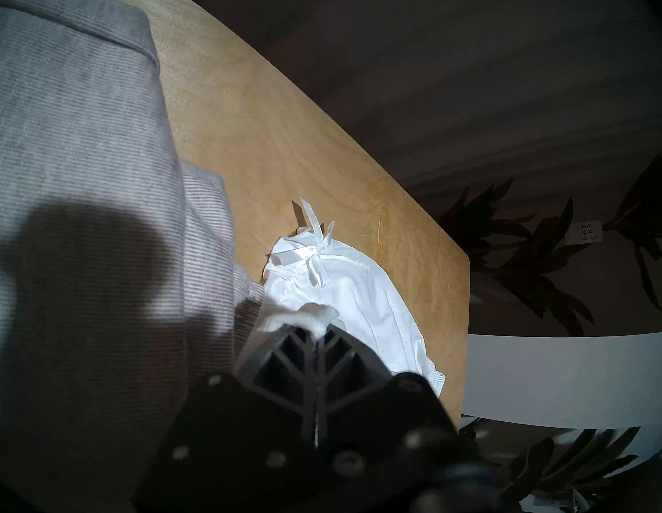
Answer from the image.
How far is the spot at (288, 123) from where the picture was taken? 23.0 cm
Depth reading at the spot at (368, 167)? 31.8 cm
Kindly provide the distance between the spot at (401, 163) and the spot at (305, 260). 99.5 cm
Does the spot at (129, 190) appear closer to the camera than the spot at (230, 198) in this picture? Answer yes or no. Yes
How far from the camera would you say the spot at (305, 260) is? 21.5 cm
Check which of the spot at (401, 163) and the spot at (589, 226) is farther from the camera. The spot at (401, 163)
